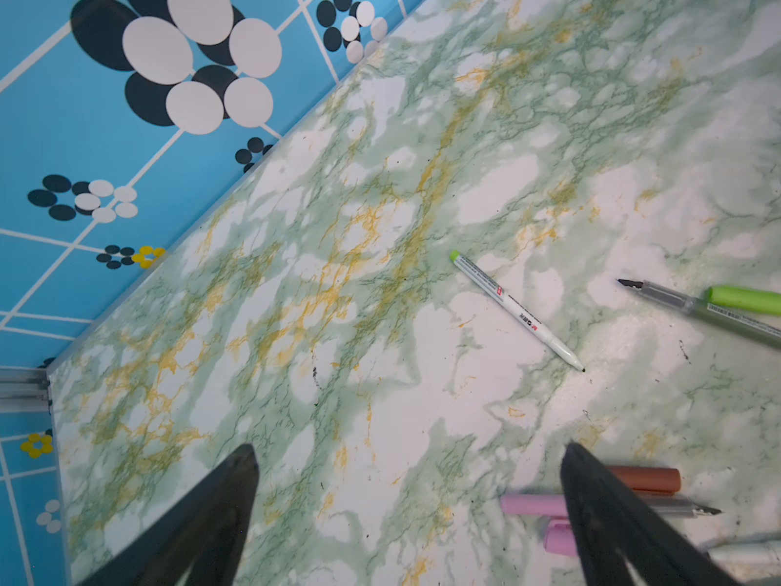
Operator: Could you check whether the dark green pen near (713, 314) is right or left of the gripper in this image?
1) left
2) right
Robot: 2
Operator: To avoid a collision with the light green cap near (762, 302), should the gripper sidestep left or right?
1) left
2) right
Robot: 1
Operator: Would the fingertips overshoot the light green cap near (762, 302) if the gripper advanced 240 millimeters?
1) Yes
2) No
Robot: 1
